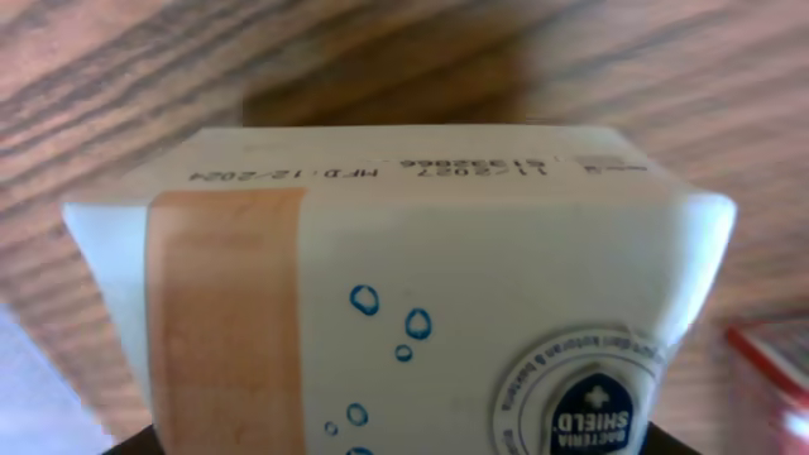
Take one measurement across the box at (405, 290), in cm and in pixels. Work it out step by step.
Actual size ≈ 8.3 cm
Edge pixels: (101, 290), (708, 290)
Apparent size = 708 - 101 = 607 px
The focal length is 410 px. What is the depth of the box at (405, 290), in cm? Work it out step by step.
Depth = focal length × actual size / apparent size = 410 × 8.3 / 607 = 5.6 cm
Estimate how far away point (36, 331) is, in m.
0.126
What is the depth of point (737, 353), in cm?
11.5
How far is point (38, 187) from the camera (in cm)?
10.5
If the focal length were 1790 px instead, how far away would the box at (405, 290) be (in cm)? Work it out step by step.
Depth = focal length × actual size / apparent size = 1790 × 8.3 / 607 = 24.5 cm
